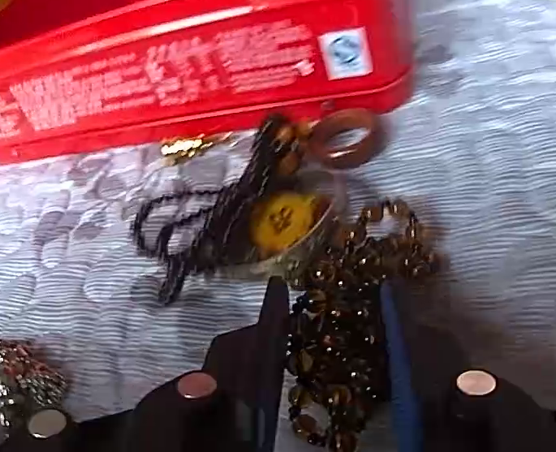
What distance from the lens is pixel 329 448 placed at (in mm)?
108

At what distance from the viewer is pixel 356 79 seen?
18.2 cm

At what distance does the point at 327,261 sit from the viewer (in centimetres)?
13.2

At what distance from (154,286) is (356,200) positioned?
0.07 meters

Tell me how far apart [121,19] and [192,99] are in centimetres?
4.6

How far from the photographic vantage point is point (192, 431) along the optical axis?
0.239 ft

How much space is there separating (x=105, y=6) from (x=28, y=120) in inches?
7.21

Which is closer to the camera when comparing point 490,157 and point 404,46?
point 490,157

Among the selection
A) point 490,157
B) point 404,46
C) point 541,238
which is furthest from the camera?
point 404,46

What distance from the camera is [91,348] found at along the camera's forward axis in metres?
0.16

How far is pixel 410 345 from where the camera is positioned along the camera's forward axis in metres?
0.09

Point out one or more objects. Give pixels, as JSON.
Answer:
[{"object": "brown ring", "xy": [348, 138]}, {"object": "brown bead bracelet", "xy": [342, 340]}, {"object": "black bead string", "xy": [204, 215]}]

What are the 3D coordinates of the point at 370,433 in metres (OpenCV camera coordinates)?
(0.021, 0.051, 0.114)

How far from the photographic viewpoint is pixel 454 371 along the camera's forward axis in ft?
0.27

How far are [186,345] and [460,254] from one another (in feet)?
0.28

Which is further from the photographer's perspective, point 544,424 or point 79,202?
point 79,202

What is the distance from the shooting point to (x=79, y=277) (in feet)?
0.60

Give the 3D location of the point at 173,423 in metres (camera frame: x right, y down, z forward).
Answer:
(-0.016, 0.031, 0.072)
